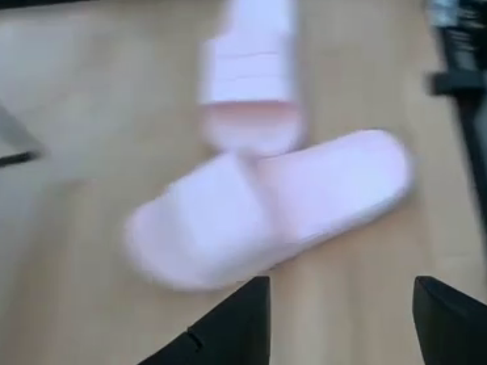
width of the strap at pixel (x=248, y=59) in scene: 9.1 centimeters
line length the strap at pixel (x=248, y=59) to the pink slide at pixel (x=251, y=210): 18.9 centimeters
